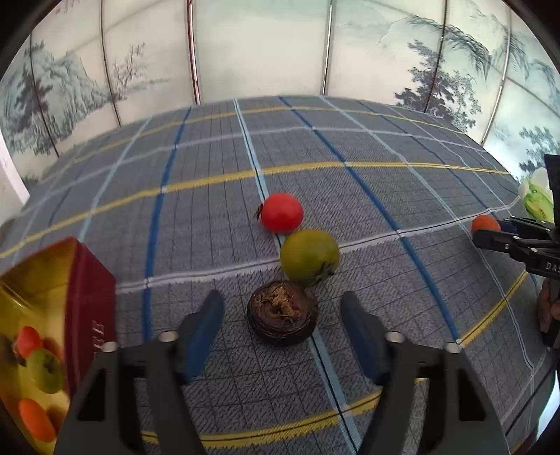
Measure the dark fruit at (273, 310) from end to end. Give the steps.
Real size ~ 3.8 cm
Edges: (248, 302), (315, 324)
Apparent size = sqrt((315 - 248)**2 + (324 - 302)**2) = 71 px
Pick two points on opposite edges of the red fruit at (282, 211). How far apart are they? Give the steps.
Real size ~ 3.0 cm
Edges: (267, 229), (294, 198)
Apparent size = sqrt((294 - 267)**2 + (229 - 198)**2) = 41 px
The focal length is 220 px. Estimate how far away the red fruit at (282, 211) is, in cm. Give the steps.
Distance from the camera = focal length * real size / apparent size = 220 * 3.0 / 41 = 16.1 cm
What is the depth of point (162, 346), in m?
0.064
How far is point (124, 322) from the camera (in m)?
0.113
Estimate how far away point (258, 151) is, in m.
0.250
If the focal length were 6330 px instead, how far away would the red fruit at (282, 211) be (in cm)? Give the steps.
Distance from the camera = focal length * real size / apparent size = 6330 * 3.0 / 41 = 463.2 cm
